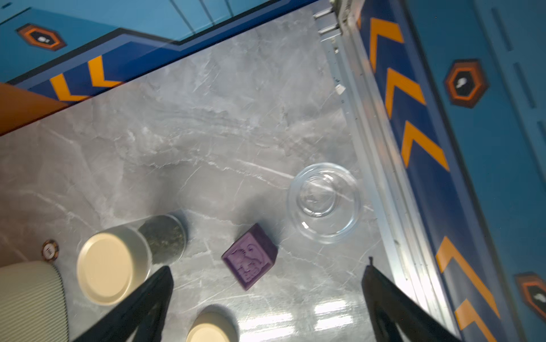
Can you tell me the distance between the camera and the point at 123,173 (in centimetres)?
36.6

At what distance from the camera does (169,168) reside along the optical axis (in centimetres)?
35.0

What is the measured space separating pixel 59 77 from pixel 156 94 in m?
0.17

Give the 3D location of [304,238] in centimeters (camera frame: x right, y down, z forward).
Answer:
(6.0, 10.7, 30.6)

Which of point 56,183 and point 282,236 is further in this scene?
point 56,183

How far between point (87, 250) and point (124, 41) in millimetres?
299

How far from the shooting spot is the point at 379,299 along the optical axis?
8.2 cm

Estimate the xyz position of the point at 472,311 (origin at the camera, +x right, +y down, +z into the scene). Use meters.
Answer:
(0.279, 0.182, 0.259)

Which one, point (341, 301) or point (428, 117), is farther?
point (341, 301)

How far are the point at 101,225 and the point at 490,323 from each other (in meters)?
0.61

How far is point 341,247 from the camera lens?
29.7cm

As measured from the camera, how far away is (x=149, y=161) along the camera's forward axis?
14.08 inches

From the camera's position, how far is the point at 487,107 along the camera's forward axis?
0.559ft

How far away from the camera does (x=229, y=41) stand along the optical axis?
344 mm

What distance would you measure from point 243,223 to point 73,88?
1.363 feet

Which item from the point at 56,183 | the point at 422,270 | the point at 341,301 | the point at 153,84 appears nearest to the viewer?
the point at 341,301

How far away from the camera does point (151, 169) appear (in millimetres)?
356

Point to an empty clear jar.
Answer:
[325, 202]
